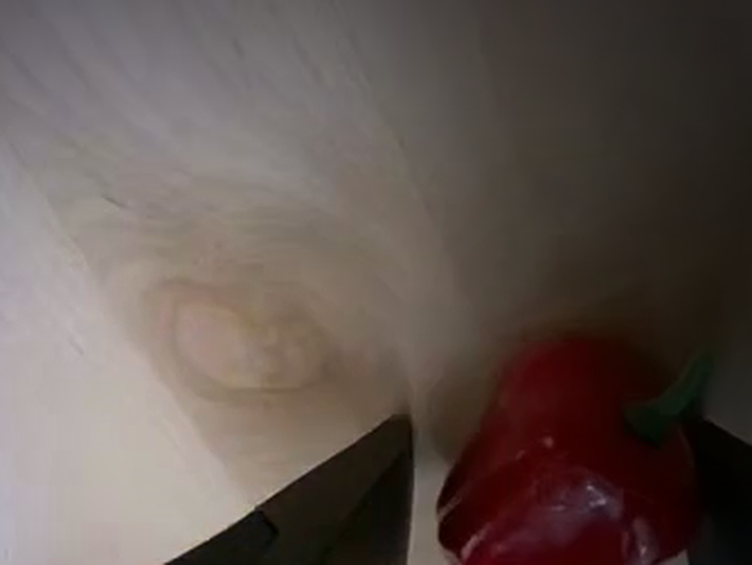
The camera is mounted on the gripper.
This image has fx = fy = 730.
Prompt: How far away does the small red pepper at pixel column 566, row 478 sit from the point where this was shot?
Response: About 3.3 inches.

